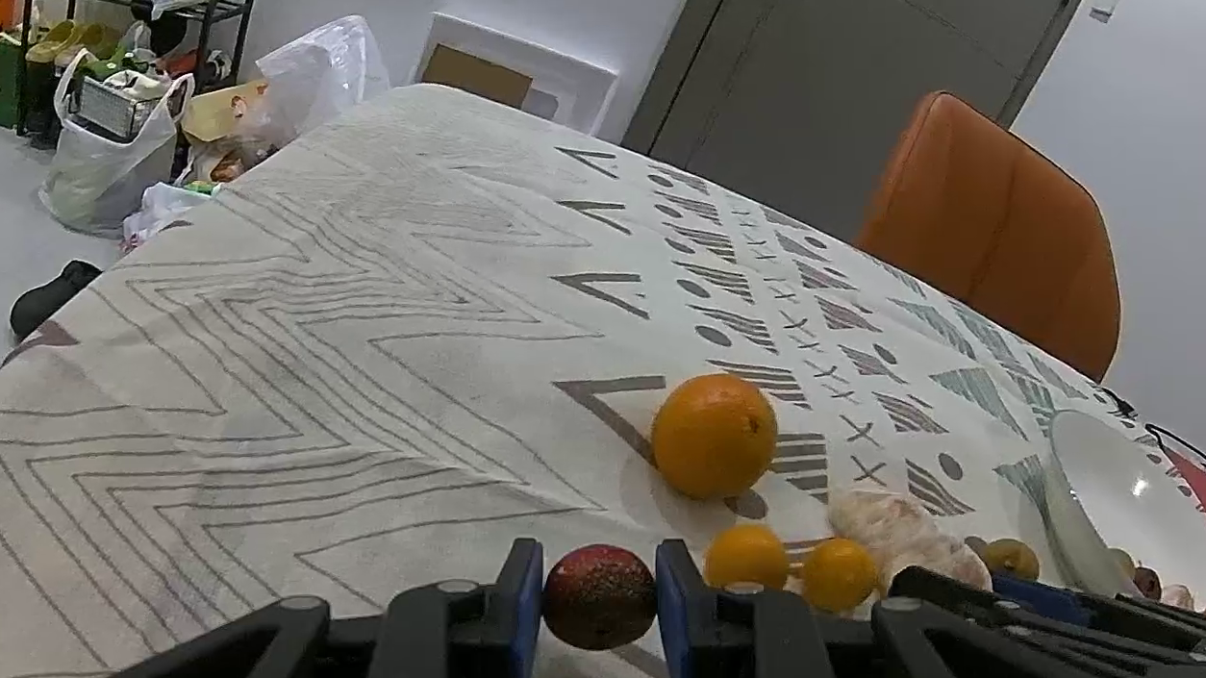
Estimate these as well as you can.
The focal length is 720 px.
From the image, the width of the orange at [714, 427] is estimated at 4.1 centimetres.
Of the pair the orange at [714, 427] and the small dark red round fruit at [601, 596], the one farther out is the orange.
